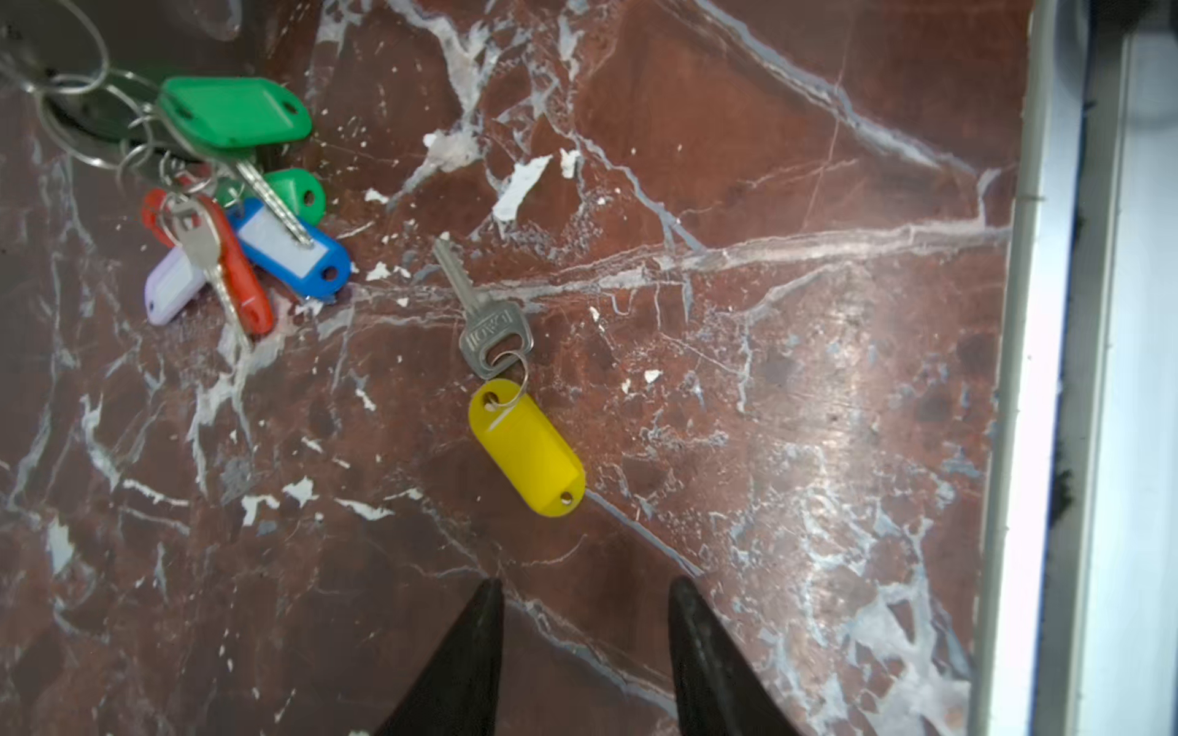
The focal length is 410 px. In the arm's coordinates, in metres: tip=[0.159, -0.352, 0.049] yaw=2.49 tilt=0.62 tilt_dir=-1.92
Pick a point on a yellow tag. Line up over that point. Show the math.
Yellow tag: pixel (534, 456)
Going straight down, the gripper lands at: (609, 552)
Gap right in the image ~ -0.022 m
Gap up in the image ~ 0.029 m
Image right, in the arm's axes = (cos(yaw), sin(yaw)) = (cos(2.49), sin(2.49)) = (-0.795, 0.606)
Image up, in the arm's axes = (-sin(yaw), cos(yaw)) = (-0.606, -0.795)
Move = gap right * image right + gap up * image up = -0.022 * (-0.795, 0.606) + 0.029 * (-0.606, -0.795) = (0.000, -0.036) m
Goal = tip + move = (0.159, -0.352) + (0.000, -0.036) = (0.159, -0.388) m
Length of the move = sqrt(0.000**2 + (-0.036)**2) = 0.036 m
Already lined up (within 0.02 m)? 0.036 >= 0.02, so no
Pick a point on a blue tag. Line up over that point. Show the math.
Blue tag: pixel (316, 269)
Going straight down, the gripper lands at: (609, 552)
Gap right in the image ~ -0.107 m
Gap up in the image ~ 0.093 m
Image right, in the arm's axes = (cos(yaw), sin(yaw)) = (cos(2.49), sin(2.49)) = (-0.795, 0.606)
Image up, in the arm's axes = (-sin(yaw), cos(yaw)) = (-0.606, -0.795)
Move = gap right * image right + gap up * image up = -0.107 * (-0.795, 0.606) + 0.093 * (-0.606, -0.795) = (0.029, -0.139) m
Goal = tip + move = (0.159, -0.352) + (0.029, -0.139) = (0.188, -0.491) m
Length of the move = sqrt(0.029**2 + (-0.139)**2) = 0.142 m
Already lined up (within 0.02 m)? 0.142 >= 0.02, so no
